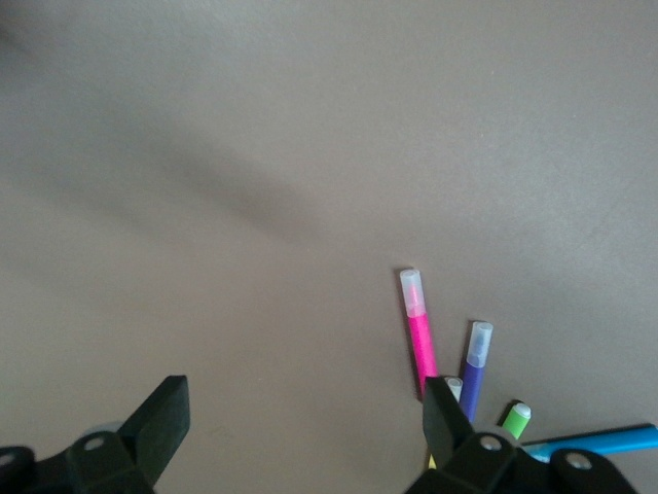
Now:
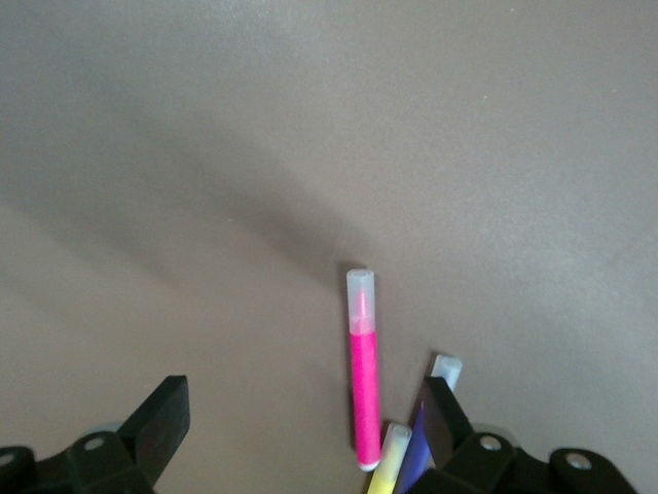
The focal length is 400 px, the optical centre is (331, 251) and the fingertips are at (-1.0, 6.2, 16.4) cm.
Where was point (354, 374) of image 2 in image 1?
[414, 347]
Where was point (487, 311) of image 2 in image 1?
[506, 284]
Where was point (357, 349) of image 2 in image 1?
[414, 327]
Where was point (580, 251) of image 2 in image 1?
[568, 231]
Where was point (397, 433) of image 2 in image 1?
[451, 383]
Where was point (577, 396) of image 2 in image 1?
[582, 336]
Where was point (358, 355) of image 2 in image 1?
[415, 331]
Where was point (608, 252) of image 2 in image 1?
[588, 229]
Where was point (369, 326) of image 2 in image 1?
[421, 310]
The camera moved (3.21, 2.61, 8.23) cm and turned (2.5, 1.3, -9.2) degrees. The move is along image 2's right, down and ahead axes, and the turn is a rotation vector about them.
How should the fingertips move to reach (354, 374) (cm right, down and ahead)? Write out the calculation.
In image 1: (414, 347)
Lens distortion: small
Without the rotation = (414, 347) rotated by (-2.5, -1.3, 9.2) degrees = (388, 377)
Parallax in x = 388 - 354 = 34 px
Pixels from centre = 388 - 331 = 57 px
Depth = (focal length × move right - pixels from centre × move ahead) / parallax = (400 × 3.21 - 57 × 8.23) / 34 = (1284 - 469.11) / 34 = 814.89 / 34 = 24.0 cm
Right of the camera = (x - centre x) × depth / focal length = (354 - 331) × 24.0 / 400 = 1.4 cm
Down from the camera = (y - centre y) × depth / focal length = (374 - 251) × 24.0 / 400 = 7.4 cm
From the fingertips = (right, down, depth) - fingertips = (1.4, 7.4, 24.0) - (-1.0, 6.2, 16.4) = (2.4, 1.2, 7.6) cm
Between the fingers? no
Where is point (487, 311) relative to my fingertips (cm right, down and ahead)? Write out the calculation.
In image 1: (506, 284)
Lens distortion: small
Without the rotation = (506, 284) rotated by (-2.5, -1.3, 9.2) degrees = (487, 328)
Parallax in y = 328 - 311 = 17 px
Pixels from centre = 328 - 251 = 77 px
Depth = (focal length × move down - pixels from centre × move ahead) / parallax = (400 × 2.61 - 77 × 8.23) / 17 = (1044 - 633.71) / 17 = 410.29 / 17 = 24.1 cm
Right of the camera = (x - centre x) × depth / focal length = (487 - 331) × 24.1 / 400 = 9.4 cm
Down from the camera = (y - centre y) × depth / focal length = (311 - 251) × 24.1 / 400 = 3.6 cm
From the fingertips = (right, down, depth) - fingertips = (9.4, 3.6, 24.1) - (-1.0, 6.2, 16.4) = (10.4, -2.6, 7.7) cm
Between the fingers? no
